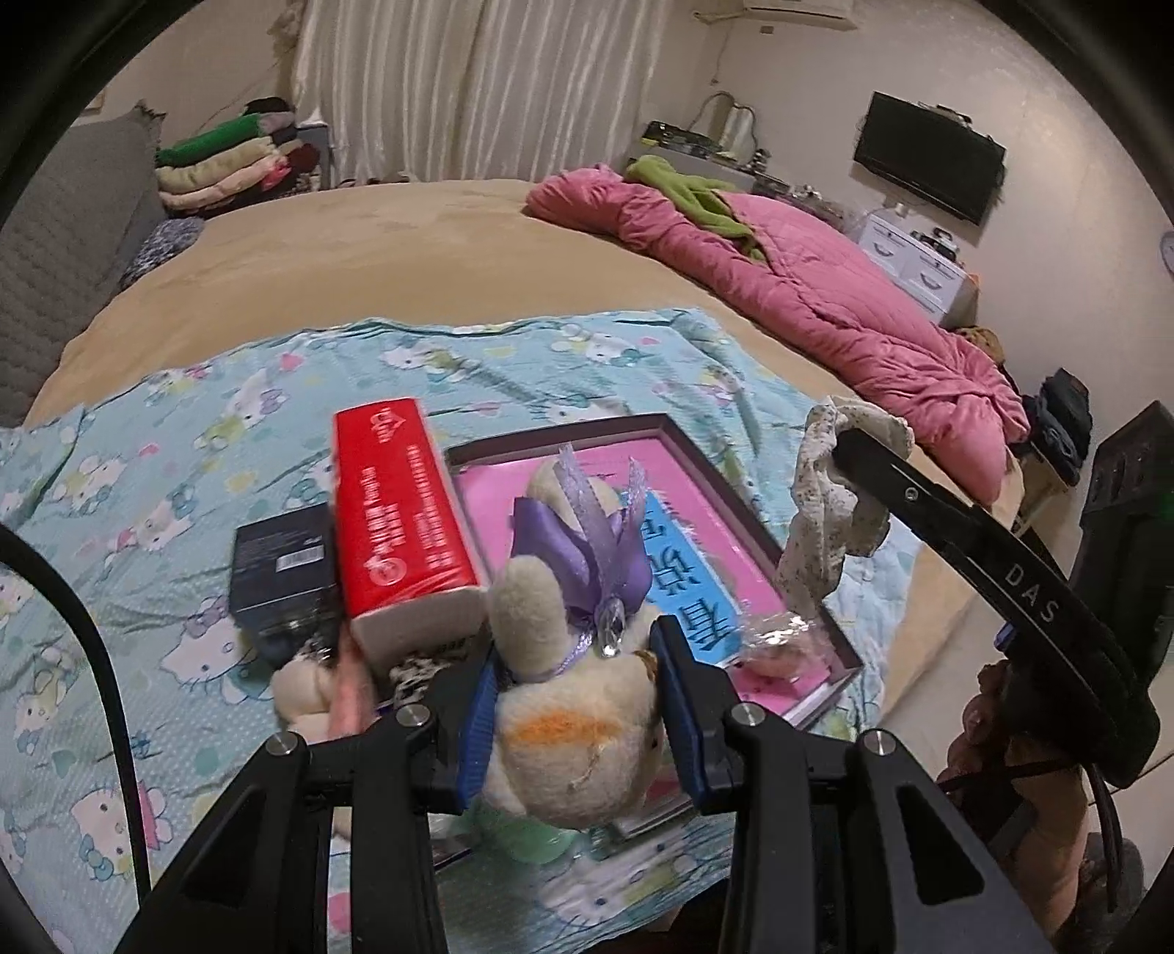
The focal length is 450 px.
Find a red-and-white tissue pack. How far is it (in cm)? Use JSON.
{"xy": [409, 564], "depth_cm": 21.3}
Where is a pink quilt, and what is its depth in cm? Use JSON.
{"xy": [821, 296], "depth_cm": 72.3}
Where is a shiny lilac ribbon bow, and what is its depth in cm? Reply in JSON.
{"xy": [601, 568], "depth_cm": 10.6}
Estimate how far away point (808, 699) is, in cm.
28.7
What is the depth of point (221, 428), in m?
0.348
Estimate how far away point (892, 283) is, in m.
0.815
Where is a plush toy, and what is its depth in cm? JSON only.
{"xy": [577, 733], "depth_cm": 8.7}
